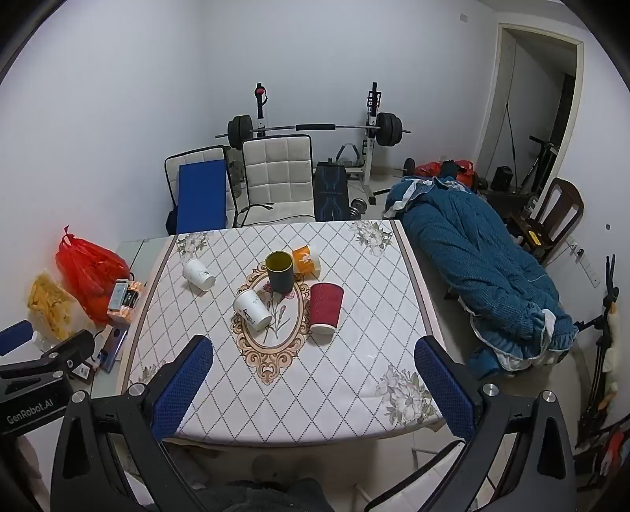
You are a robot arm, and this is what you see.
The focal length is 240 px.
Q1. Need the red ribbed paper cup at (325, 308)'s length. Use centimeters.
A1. It measures roughly 12.2 cm.

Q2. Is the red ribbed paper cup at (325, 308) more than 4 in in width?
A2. No.

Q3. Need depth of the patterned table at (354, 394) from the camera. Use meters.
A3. 0.484 m, roughly.

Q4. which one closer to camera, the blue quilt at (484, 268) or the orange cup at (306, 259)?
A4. The closer one is the orange cup.

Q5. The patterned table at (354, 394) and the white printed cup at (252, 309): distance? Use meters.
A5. About 0.311 m.

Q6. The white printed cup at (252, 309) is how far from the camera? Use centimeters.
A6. Somewhere near 56.7 cm.

